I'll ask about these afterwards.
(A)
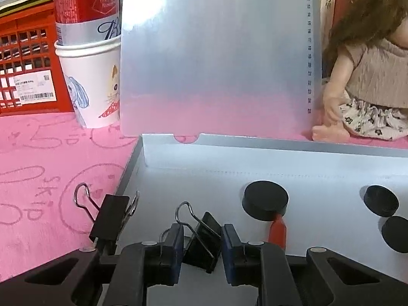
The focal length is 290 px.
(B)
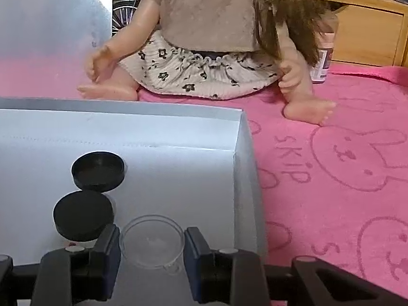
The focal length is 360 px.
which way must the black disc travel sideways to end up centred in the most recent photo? Right.
